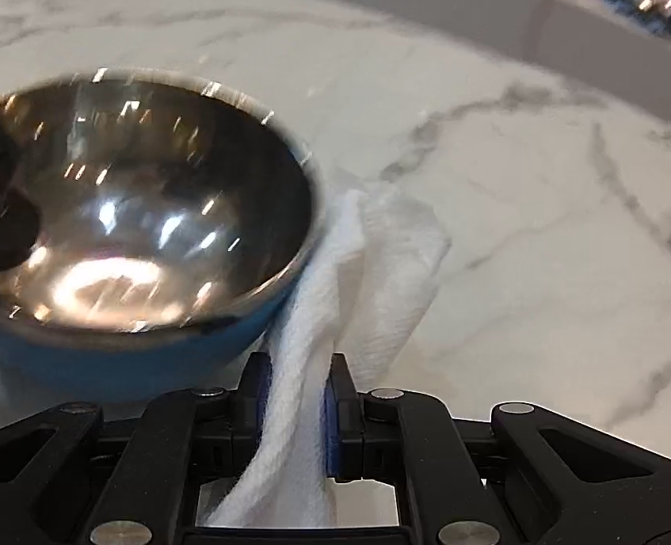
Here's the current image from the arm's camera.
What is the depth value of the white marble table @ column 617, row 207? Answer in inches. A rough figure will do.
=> 15 in
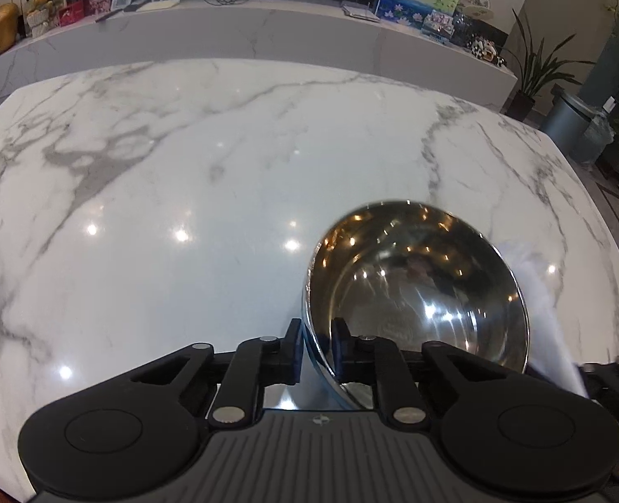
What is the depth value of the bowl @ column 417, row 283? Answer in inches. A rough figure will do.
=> 7 in
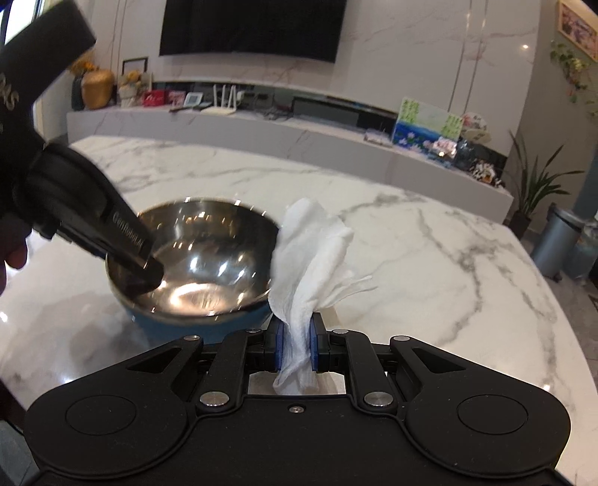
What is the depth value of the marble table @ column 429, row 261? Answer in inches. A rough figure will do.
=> 13 in
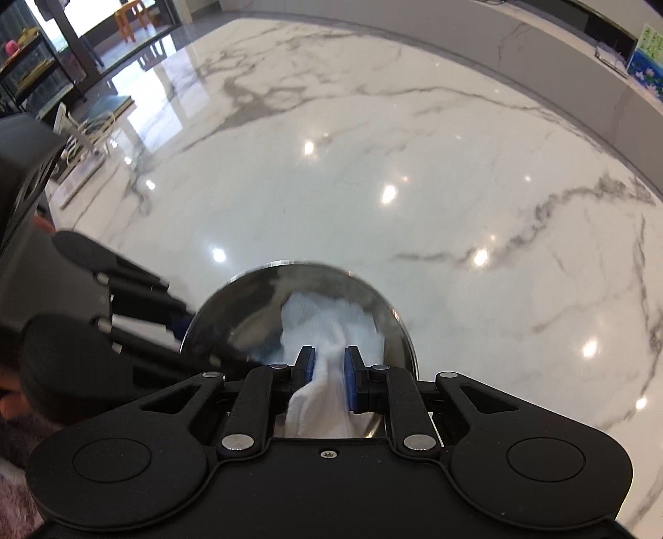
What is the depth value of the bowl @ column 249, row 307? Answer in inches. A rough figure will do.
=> 6 in
